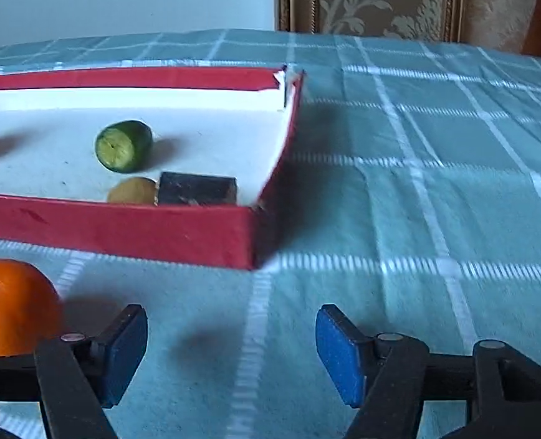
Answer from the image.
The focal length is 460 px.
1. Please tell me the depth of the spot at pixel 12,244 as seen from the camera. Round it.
about 22 cm
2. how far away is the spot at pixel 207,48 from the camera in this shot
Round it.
about 54 cm
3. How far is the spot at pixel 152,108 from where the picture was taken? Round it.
about 36 cm
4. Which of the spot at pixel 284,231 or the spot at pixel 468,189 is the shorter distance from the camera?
the spot at pixel 284,231
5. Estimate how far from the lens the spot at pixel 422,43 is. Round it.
about 60 cm
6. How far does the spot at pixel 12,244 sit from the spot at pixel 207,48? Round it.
about 39 cm
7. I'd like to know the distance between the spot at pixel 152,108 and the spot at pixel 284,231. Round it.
about 19 cm
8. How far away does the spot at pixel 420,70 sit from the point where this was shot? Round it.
about 48 cm
